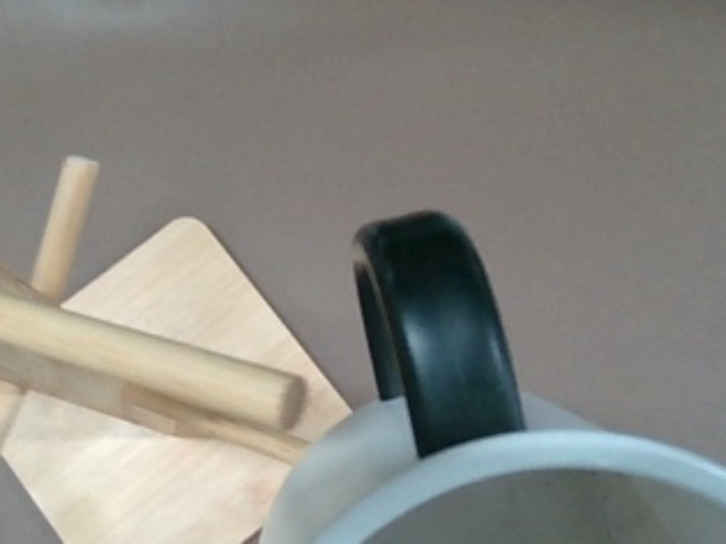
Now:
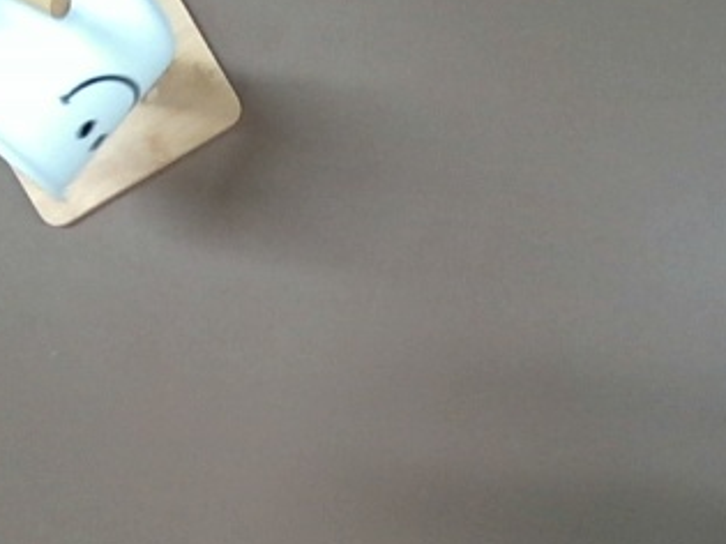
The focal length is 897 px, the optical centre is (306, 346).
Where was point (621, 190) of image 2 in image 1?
out of view
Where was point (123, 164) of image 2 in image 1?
[217, 526]
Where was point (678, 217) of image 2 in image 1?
out of view
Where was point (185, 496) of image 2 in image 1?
out of view
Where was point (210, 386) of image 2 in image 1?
out of view
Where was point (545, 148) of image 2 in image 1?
out of view
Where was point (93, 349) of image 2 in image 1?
out of view
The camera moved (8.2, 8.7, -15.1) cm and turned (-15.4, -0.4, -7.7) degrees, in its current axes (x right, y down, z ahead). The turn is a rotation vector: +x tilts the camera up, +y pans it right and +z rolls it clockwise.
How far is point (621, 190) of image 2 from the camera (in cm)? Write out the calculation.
Match in image 1: out of view, so can't triangulate
Depth by eye ≈ 62.3 cm
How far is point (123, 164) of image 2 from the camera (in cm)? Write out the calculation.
Match in image 1: (217, 526)
Lens distortion: small
With the camera's turn undone = (217, 526) rotated by (15.4, 0.4, 7.7) degrees = (218, 270)
Shift in y = 270 − 164 = 106 px
Pixels from centre = 270 − 346 = -76 px
Depth = (focal length × move down − pixels from centre × move ahead) ÷ shift = (897 × 8.7 − (-76) × (-15.1)) ÷ 106 = (7803.9 − 1147.6) ÷ 106 = 6656.3 ÷ 106 = 62.8 cm
